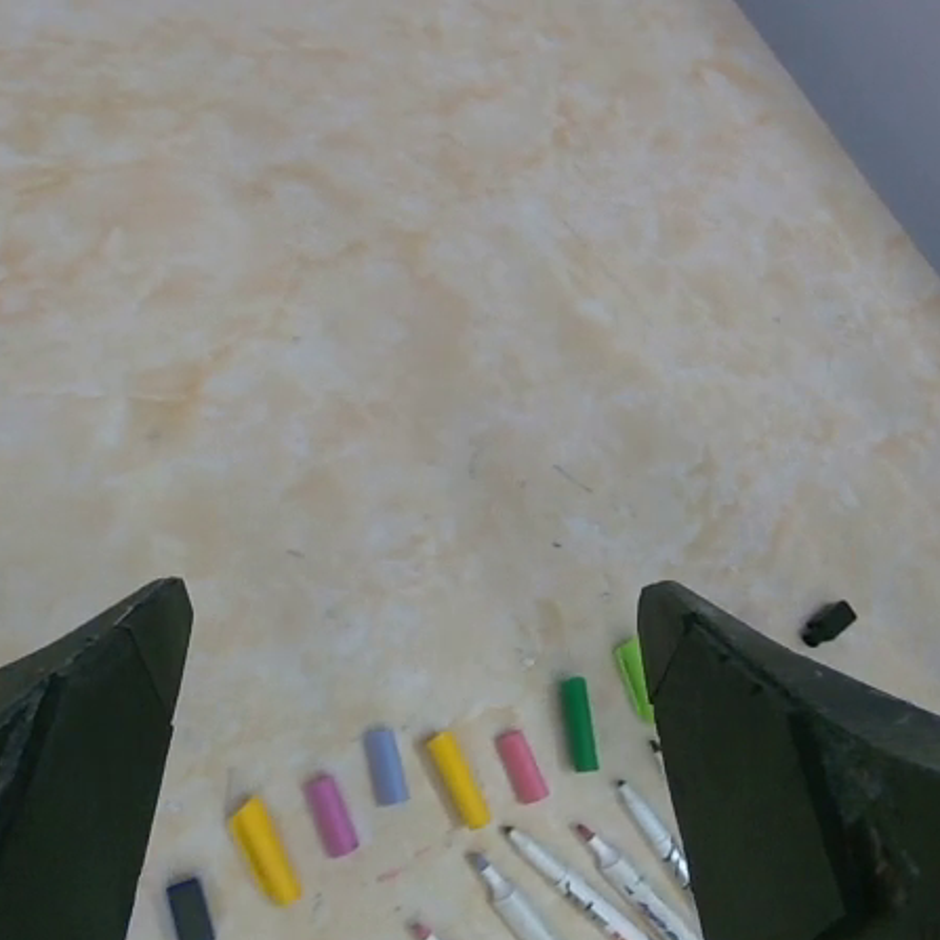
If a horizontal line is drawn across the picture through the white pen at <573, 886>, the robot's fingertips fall above it.
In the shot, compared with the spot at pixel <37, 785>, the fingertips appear higher.
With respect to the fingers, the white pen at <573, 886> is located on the right.
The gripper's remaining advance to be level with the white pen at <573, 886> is 2 centimeters.
